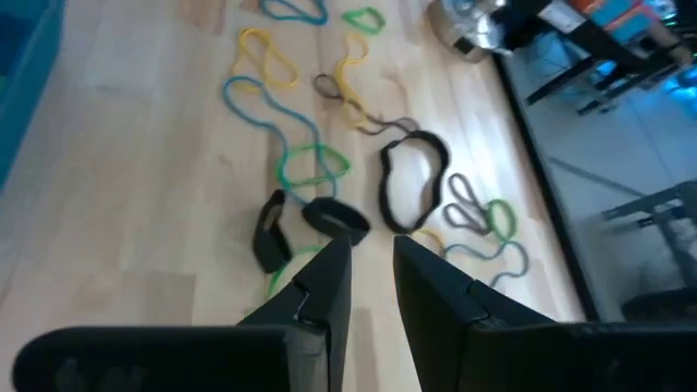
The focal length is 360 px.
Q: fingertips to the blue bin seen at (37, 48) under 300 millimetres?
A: yes
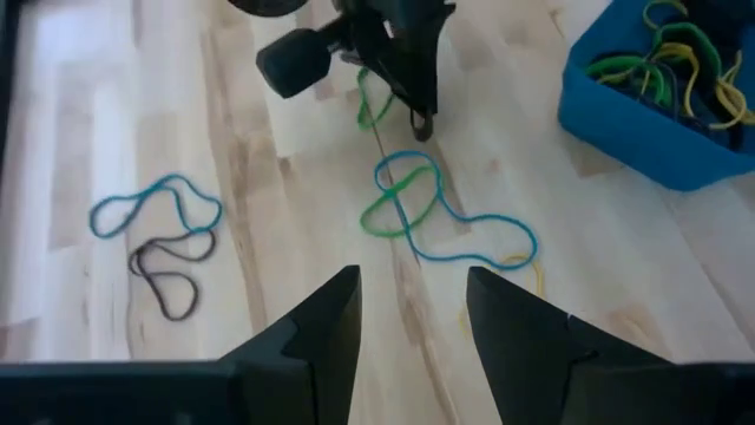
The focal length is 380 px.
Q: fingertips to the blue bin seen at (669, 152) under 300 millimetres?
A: yes
